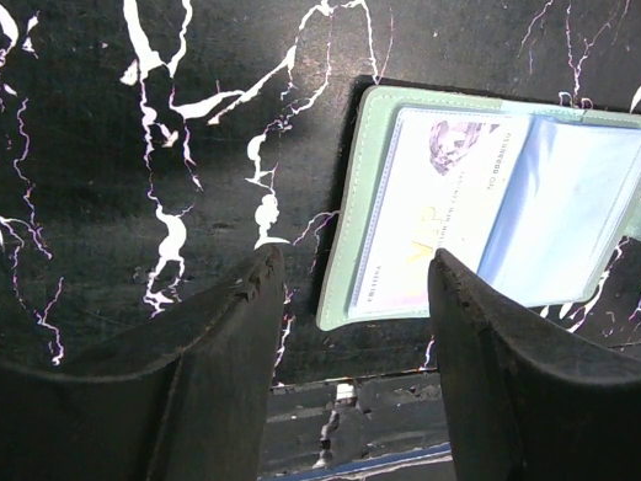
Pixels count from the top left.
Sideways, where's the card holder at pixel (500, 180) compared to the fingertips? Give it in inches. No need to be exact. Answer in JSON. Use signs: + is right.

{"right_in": 2}

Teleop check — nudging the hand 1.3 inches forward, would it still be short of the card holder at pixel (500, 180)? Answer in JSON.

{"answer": true}

